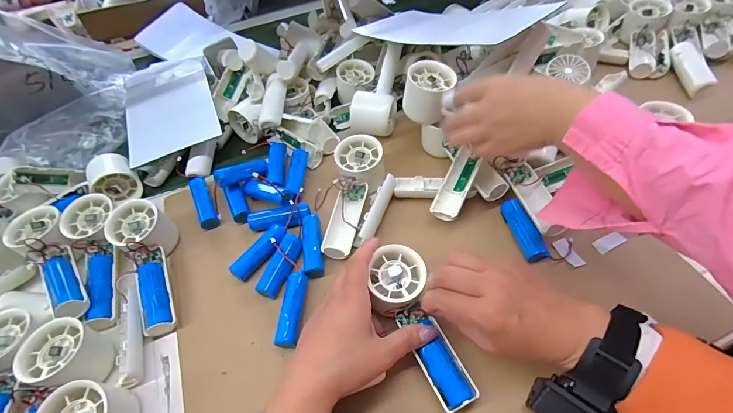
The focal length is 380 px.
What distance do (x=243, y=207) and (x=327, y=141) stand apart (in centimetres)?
14.3

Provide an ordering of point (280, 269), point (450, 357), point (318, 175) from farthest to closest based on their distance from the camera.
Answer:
point (318, 175) → point (280, 269) → point (450, 357)

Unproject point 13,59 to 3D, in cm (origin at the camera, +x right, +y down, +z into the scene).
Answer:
(-47.1, -19.5, 50.6)

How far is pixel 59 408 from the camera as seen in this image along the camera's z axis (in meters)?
0.303

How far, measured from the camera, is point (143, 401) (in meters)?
0.342

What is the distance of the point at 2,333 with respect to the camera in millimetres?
349

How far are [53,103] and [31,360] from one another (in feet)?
1.287

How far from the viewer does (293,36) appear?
0.595m

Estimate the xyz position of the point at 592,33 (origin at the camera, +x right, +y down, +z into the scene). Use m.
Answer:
(0.333, -0.255, 0.557)

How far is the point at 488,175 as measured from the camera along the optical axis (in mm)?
450

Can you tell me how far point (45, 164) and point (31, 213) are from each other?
12.4 centimetres

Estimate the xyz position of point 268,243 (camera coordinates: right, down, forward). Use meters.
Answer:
(-0.108, 0.041, 0.411)

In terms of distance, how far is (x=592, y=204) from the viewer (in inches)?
14.14

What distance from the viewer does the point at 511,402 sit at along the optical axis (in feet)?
1.047

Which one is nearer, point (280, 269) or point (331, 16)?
point (280, 269)

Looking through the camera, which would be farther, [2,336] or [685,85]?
[685,85]

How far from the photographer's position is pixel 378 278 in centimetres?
35.3

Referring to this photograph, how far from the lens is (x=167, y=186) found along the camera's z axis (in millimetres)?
535

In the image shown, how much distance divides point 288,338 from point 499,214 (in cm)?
26.4

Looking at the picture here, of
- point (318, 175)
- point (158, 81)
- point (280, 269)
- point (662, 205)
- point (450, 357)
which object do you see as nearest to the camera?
point (662, 205)

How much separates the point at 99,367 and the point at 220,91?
1.266ft

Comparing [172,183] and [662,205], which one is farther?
[172,183]

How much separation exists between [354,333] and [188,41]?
0.750 m
